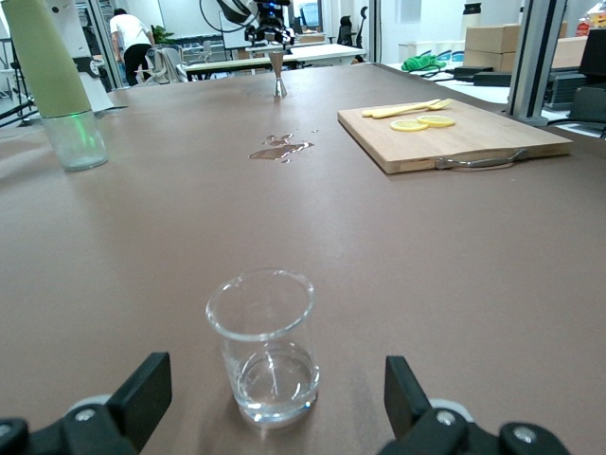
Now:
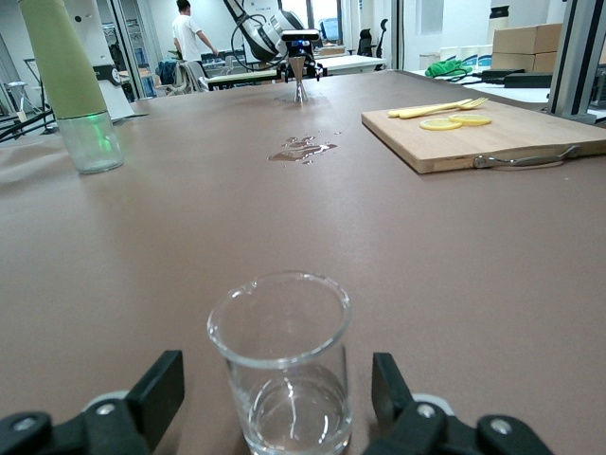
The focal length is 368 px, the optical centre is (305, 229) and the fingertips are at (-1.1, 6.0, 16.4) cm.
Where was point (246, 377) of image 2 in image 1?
[236, 349]
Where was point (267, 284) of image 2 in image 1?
[251, 279]
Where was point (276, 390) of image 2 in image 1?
[260, 361]
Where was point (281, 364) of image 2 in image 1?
[262, 338]
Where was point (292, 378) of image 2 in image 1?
[271, 352]
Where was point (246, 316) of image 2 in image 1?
[235, 303]
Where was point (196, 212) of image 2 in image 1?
[182, 211]
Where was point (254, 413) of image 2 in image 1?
[242, 376]
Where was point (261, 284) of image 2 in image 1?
[246, 279]
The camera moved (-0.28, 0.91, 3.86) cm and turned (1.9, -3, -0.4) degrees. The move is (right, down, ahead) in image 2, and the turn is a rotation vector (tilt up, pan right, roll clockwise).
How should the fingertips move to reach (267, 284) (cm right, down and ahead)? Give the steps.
In image 1: (251, 279)
Lens distortion: small
Without the rotation = (251, 279) rotated by (-1.9, 3, 0.4) degrees = (270, 291)
Disparity in y = 291 - 284 = 7 px, too small to triangulate
Estimated depth ≈ 18.2 cm
Right of the camera = (x - centre x) × depth / focal length = (267 - 305) × 18.2 / 368 = -1.9 cm
Down from the camera = (y - centre y) × depth / focal length = (284 - 229) × 18.2 / 368 = 2.7 cm
Offset = (right, down, depth) - fingertips = (-1.9, 2.7, 18.2) - (-1.1, 6.0, 16.4) = (-0.8, -3.3, 1.8) cm
Between the fingers? no
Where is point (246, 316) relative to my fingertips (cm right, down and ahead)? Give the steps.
In image 1: (235, 303)
Lens distortion: small
Without the rotation = (235, 303) rotated by (-1.9, 3, 0.4) degrees = (254, 315)
Disparity in x = 254 - 246 = 8 px, too small to triangulate
Estimated depth ≈ 17.4 cm
Right of the camera = (x - centre x) × depth / focal length = (246 - 305) × 17.4 / 368 = -2.8 cm
Down from the camera = (y - centre y) × depth / focal length = (316 - 229) × 17.4 / 368 = 4.1 cm
Offset = (right, down, depth) - fingertips = (-2.8, 4.1, 17.4) - (-1.1, 6.0, 16.4) = (-1.7, -1.9, 1.0) cm
Between the fingers? maybe
